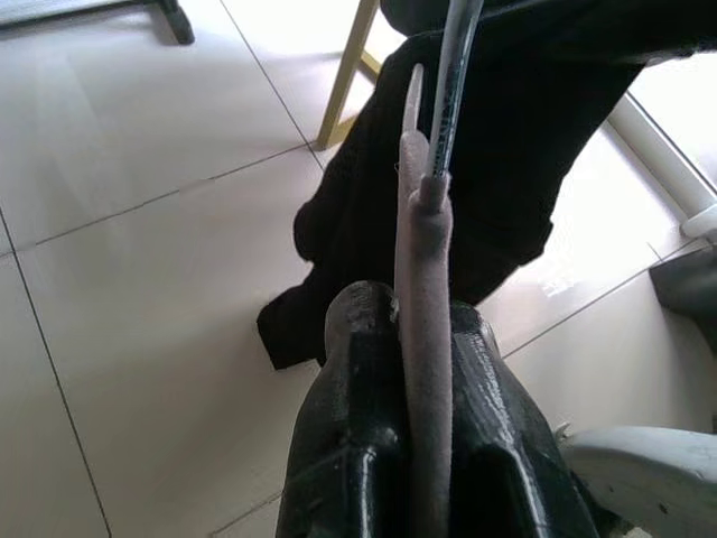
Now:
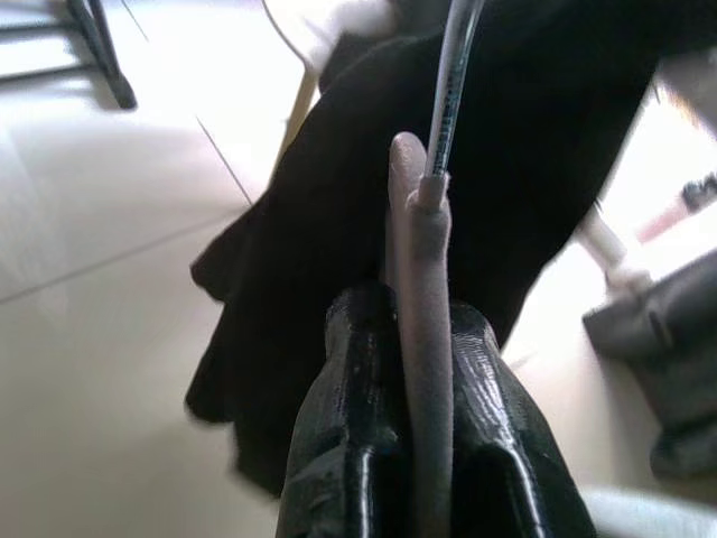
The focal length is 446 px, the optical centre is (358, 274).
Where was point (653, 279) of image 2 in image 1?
out of view
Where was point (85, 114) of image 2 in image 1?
[144, 50]
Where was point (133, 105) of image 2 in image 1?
[191, 39]
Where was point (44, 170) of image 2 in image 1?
[108, 106]
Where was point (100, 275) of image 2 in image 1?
[162, 207]
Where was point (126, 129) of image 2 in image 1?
[184, 64]
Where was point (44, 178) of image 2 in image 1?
[109, 113]
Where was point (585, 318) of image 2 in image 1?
[651, 269]
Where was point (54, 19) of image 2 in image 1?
out of view
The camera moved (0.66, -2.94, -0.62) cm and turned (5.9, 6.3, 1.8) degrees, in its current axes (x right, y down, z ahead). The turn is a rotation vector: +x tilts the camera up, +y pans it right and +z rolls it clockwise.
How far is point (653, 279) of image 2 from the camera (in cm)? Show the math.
In image 1: out of view, so can't triangulate
Estimated depth ≈ 95.7 cm
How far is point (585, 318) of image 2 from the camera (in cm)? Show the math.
In image 1: (651, 269)
Lens distortion: small
Corrected for the turn = (651, 269) rotated by (-5.9, -6.3, -1.8) degrees = (586, 306)
Parallax in y = 306 - 318 = -12 px
Pixels from centre = 306 - 274 = 32 px
Depth = (focal length × move down - pixels from centre × move ahead) / parallax = (446 × (-2.94) - 32 × (-0.62)) / (-12) = (-1311.24 - (-19.84)) / (-12) = -1291.4 / (-12) = 107.6 cm
